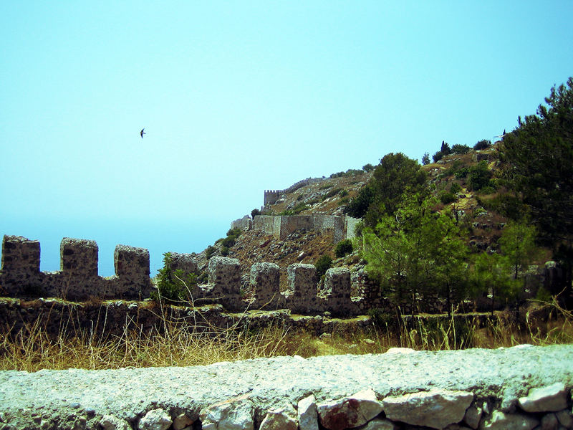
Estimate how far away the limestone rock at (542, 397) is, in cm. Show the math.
Opposite edges: (519, 405), (567, 393)
True span ≈ 38.4 cm
Span in the image = √((567 − 519)² + (405 − 393)²) = 49 px
Focal length ≈ 500 px
Distance from the camera = focal length × true span ÷ span in the image = 500 × 38.4 ÷ 49 = 391.8 cm
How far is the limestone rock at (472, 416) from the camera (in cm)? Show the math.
Opposite edges: (477, 406), (469, 427)
True span ≈ 17.1 cm
Span in the image = √((477 − 469)² + (427 − 406)²) = 22 px
Distance from the camera = focal length × true span ÷ span in the image = 500 × 17.1 ÷ 22 = 388.6 cm
